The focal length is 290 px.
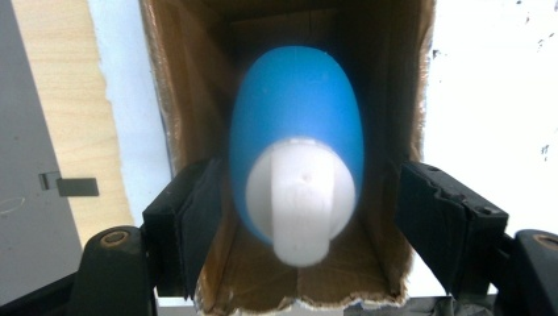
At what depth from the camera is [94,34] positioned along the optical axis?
270 mm

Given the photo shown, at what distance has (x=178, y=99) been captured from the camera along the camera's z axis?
11.5 centimetres

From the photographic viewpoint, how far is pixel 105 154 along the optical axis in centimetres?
30.3

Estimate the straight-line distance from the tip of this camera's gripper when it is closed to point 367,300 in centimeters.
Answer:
6.8

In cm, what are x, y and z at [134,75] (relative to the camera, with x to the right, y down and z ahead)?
(-13.9, -8.0, 27.4)

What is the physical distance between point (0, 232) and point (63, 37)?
3.395ft

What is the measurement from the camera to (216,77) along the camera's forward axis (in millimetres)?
179

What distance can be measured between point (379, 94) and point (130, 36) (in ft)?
0.792

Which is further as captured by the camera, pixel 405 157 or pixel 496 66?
pixel 496 66

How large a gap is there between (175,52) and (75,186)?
11.03 inches

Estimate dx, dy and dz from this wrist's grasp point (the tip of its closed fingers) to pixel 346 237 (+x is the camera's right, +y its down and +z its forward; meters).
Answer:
(0.029, 0.037, 0.048)

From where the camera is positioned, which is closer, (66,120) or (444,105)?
(444,105)

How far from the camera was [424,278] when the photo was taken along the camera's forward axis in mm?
310

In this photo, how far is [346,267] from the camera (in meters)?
0.145

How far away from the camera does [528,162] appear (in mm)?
276

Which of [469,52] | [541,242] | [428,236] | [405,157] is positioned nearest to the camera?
[541,242]

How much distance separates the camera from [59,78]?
0.932 ft

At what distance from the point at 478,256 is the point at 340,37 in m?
0.203

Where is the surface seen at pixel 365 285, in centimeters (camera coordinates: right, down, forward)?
(4.1, 6.1, 13.6)

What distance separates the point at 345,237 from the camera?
16.1 cm

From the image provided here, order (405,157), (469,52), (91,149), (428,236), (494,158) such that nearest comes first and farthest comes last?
1. (428,236)
2. (405,157)
3. (469,52)
4. (494,158)
5. (91,149)

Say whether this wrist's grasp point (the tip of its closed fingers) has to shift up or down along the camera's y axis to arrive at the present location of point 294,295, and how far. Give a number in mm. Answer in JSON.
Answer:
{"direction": "down", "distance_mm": 57}

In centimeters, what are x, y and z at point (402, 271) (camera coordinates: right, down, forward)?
(5.4, 5.0, 12.5)

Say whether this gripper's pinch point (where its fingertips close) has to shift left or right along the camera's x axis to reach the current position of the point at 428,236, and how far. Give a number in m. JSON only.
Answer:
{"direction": "right", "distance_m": 0.033}

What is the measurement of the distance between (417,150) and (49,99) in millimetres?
348

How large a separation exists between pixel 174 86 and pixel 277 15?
0.170 metres

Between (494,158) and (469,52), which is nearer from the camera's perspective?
(469,52)
